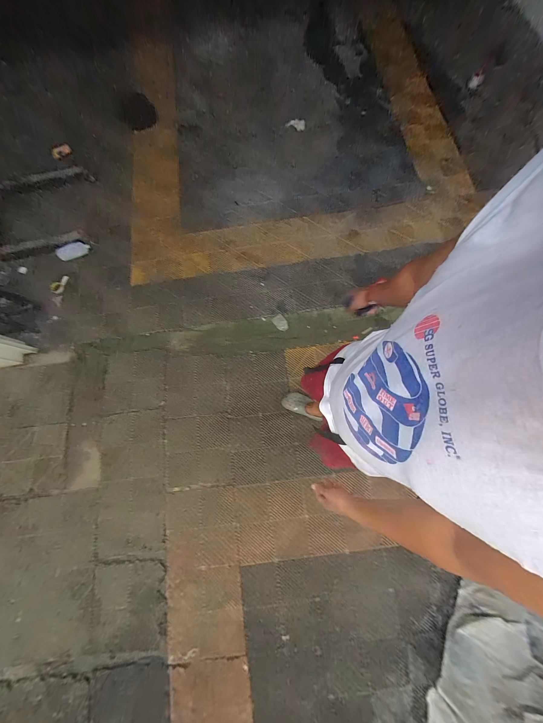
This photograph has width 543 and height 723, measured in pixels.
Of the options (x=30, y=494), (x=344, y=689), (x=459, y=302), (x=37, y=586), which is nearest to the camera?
(x=459, y=302)

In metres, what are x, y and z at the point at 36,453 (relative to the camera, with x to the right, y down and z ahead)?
(-1.496, 0.587, 1.458)

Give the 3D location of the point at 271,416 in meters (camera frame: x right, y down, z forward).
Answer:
(0.001, 0.353, 1.466)

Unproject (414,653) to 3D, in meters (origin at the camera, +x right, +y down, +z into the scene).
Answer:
(0.729, 1.486, 1.167)

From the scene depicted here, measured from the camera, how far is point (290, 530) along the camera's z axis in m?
1.324

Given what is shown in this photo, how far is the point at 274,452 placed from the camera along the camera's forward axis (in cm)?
141.3

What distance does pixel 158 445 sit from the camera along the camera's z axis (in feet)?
4.733

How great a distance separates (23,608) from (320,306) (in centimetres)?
238.5

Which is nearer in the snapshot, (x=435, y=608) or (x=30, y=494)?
(x=435, y=608)

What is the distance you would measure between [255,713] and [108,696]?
2.464 ft

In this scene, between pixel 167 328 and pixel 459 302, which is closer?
pixel 459 302

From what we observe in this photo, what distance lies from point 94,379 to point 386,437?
1813 millimetres

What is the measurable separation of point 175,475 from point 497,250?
1.634 m

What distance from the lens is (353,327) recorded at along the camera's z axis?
1594mm

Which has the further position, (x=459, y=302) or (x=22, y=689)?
(x=22, y=689)

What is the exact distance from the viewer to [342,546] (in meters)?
1.294

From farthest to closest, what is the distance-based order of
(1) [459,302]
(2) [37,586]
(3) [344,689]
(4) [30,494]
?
(4) [30,494] → (2) [37,586] → (3) [344,689] → (1) [459,302]

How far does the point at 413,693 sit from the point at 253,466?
1259 mm

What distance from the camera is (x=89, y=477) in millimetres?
1422

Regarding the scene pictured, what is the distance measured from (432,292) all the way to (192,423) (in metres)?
1.459

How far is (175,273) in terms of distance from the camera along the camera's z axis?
6.100 feet

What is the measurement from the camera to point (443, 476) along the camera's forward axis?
0.233m

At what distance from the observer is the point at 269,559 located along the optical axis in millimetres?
1292
